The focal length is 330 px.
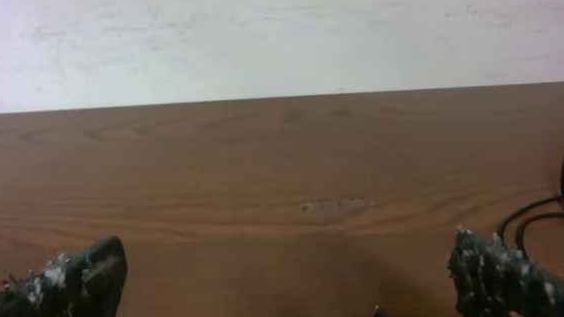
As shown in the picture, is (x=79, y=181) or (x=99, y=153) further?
(x=99, y=153)

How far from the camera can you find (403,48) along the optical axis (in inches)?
22.28

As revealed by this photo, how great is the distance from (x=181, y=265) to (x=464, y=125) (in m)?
0.435

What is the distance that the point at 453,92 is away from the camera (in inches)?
23.15

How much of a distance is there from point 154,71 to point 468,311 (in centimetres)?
60.4

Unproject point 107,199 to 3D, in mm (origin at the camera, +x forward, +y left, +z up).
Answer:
(389, 209, -49)

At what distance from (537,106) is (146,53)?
664 mm

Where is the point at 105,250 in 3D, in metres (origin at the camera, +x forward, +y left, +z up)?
(0.086, 0.047, -0.024)

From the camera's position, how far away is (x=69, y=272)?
0.240ft

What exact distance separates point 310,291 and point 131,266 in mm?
167

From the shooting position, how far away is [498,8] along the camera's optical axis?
0.533 m

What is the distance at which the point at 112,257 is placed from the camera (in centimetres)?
8.7

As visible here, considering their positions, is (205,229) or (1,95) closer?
(205,229)

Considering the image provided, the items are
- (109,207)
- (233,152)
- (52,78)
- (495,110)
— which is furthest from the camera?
(52,78)

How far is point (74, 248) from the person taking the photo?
32.6 centimetres

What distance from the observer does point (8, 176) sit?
17.49 inches

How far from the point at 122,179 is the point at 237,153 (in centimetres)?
15.2

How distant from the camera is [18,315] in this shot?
5.9cm

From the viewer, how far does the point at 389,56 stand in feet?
1.880

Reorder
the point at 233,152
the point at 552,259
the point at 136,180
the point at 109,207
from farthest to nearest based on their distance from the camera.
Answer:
the point at 233,152 > the point at 136,180 > the point at 109,207 > the point at 552,259

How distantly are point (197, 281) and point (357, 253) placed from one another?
0.146m

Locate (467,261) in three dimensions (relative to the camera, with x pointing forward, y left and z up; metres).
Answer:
(0.089, -0.050, -0.028)

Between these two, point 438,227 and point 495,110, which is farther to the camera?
point 495,110
